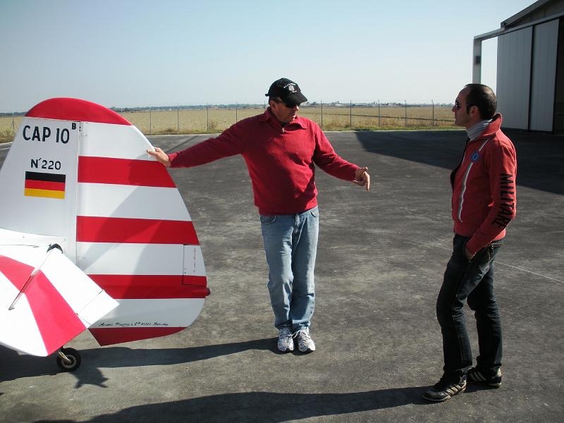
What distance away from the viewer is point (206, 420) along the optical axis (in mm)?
2998

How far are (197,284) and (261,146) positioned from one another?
1023 mm

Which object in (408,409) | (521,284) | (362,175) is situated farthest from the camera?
(521,284)

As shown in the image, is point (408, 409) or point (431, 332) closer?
point (408, 409)

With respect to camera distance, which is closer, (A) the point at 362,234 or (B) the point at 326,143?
(B) the point at 326,143

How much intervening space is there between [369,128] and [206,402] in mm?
29401

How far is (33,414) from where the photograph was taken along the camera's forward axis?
304 centimetres

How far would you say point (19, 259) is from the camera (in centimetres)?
296

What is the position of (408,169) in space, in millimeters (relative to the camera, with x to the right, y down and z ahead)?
(3092, -1025, 13586)

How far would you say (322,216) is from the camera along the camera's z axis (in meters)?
8.43

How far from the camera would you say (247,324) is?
171 inches

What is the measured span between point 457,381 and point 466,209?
100cm

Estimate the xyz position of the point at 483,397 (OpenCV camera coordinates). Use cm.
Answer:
(117, 107, 321)

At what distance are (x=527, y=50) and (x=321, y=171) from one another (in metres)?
17.5

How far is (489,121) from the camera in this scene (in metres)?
3.06

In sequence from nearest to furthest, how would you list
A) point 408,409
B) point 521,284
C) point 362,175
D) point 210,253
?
1. point 408,409
2. point 362,175
3. point 521,284
4. point 210,253

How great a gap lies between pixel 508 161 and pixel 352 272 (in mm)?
2867

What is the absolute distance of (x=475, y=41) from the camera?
102ft

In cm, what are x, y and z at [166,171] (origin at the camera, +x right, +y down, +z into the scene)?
(-69, -24, 332)

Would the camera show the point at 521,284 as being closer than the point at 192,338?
No

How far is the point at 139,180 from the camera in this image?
3299 mm

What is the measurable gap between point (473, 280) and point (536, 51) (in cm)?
2578

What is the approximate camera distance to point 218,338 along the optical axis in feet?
13.4
